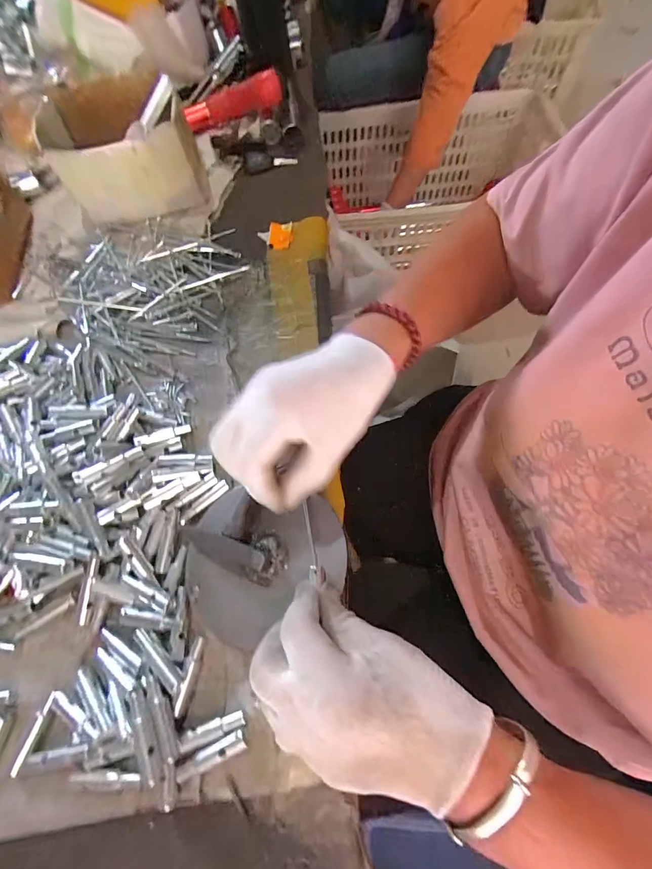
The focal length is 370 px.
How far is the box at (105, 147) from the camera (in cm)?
46.1
